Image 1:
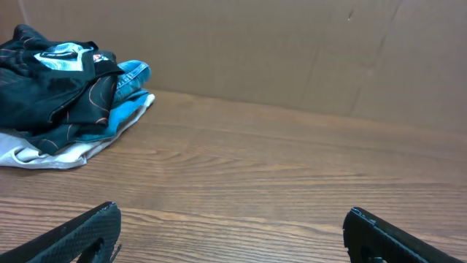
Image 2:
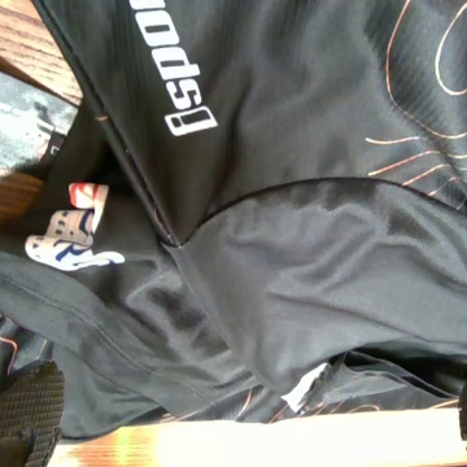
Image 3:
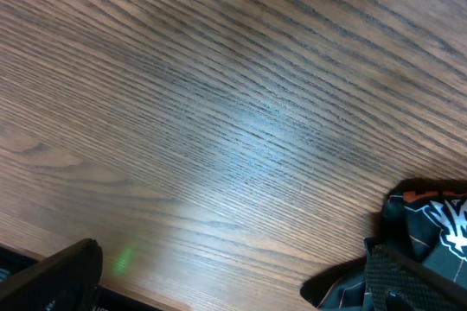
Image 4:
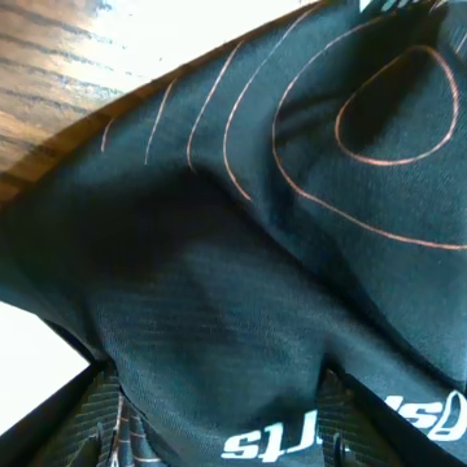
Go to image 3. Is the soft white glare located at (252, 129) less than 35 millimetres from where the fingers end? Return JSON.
{"answer": false}

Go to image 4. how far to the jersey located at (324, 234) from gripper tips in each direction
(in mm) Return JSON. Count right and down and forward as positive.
{"right_mm": 24, "down_mm": -30, "forward_mm": 16}

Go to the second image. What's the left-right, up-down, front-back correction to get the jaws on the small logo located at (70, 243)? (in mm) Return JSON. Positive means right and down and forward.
{"right_mm": -64, "down_mm": -8, "forward_mm": 53}

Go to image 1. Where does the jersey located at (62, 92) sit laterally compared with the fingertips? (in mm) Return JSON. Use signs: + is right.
{"right_mm": -236}

